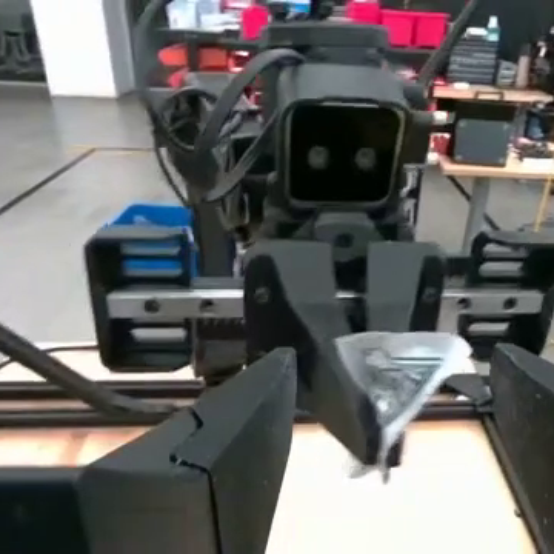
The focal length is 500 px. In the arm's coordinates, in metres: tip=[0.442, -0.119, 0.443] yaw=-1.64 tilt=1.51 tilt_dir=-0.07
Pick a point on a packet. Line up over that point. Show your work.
Packet: pixel (391, 374)
Going straight down, the gripper lands at: (380, 469)
Gap right in the image ≈ 0.003 m
Gap up in the image ≈ 0.024 m
Image right, in the arm's axes = (cos(yaw), sin(yaw)) = (cos(-1.64), sin(-1.64)) = (-0.069, -0.998)
Image up, in the arm's axes = (-sin(yaw), cos(yaw)) = (0.998, -0.069)
Move = gap right * image right + gap up * image up = 0.003 * (-0.069, -0.998) + 0.024 * (0.998, -0.069) = (0.024, -0.005) m
Target = tip + move = (0.442, -0.119) + (0.024, -0.005) = (0.466, -0.124) m
Distance to move = sqrt(0.024^2 + (-0.005)^2) = 0.025 m
Lined up already (within 0.02 m)? 0.025 >= 0.02, so no
